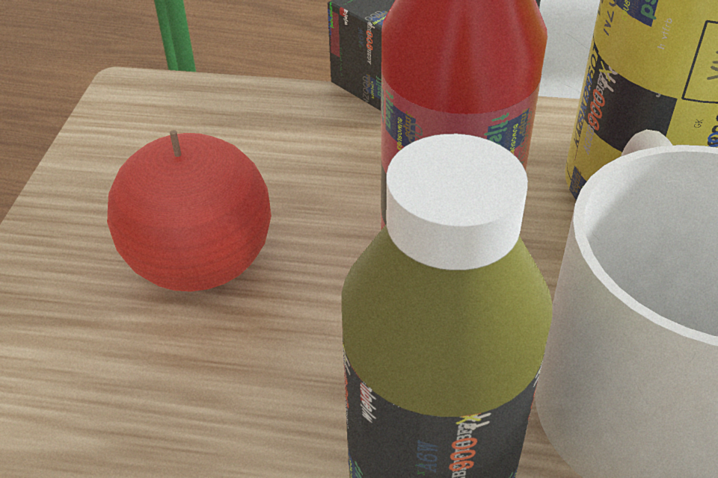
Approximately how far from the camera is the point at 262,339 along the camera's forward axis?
313mm

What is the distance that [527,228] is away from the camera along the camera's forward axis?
35.2 cm

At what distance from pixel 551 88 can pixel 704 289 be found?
0.163 m

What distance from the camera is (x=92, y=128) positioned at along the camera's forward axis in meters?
0.406

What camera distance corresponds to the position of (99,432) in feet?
0.935

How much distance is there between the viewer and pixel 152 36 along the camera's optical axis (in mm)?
1899

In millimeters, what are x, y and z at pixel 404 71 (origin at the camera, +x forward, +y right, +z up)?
(266, 14, 53)

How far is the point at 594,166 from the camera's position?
0.335 meters

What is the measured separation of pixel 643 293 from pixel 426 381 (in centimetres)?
14.5

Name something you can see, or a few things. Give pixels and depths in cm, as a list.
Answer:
- mug (621, 352): 22.5 cm

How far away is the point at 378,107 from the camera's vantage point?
0.411 metres

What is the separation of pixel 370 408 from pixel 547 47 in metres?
0.299

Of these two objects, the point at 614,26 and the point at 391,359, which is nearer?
the point at 391,359

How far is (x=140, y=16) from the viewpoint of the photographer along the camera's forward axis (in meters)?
1.963

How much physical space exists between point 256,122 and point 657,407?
0.802ft

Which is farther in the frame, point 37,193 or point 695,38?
point 37,193

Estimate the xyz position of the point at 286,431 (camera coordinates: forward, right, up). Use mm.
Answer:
(284, -25, -66)

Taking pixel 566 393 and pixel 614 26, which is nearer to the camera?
pixel 566 393
